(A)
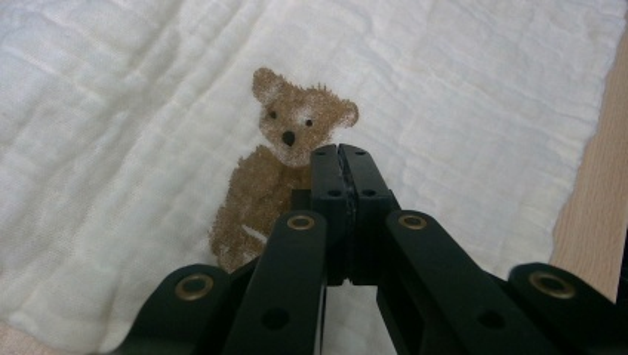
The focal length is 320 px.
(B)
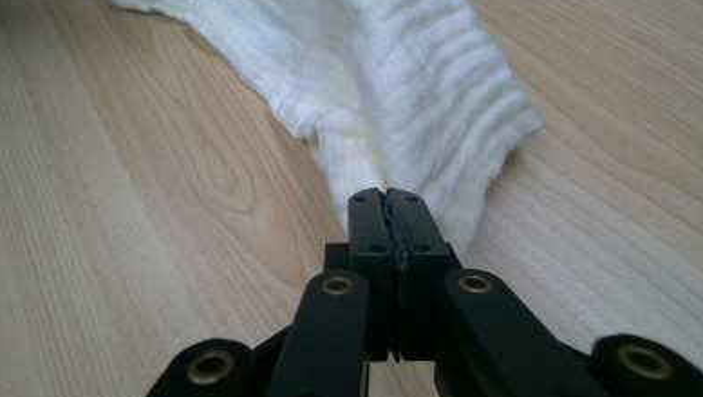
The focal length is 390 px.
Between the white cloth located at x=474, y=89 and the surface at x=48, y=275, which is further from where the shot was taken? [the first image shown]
The white cloth located at x=474, y=89.
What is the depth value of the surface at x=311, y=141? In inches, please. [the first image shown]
4.5 in.
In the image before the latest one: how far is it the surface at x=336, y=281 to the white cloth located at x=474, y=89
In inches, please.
4.2 in.
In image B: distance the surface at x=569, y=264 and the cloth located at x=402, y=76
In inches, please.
3.6 in.
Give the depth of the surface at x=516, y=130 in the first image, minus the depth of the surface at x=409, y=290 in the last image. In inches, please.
2.4 in.
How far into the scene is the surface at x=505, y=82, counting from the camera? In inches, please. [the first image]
5.6 in.
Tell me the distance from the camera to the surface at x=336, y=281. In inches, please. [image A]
3.3 in.
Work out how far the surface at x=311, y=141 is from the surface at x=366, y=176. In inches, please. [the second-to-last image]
1.3 in.
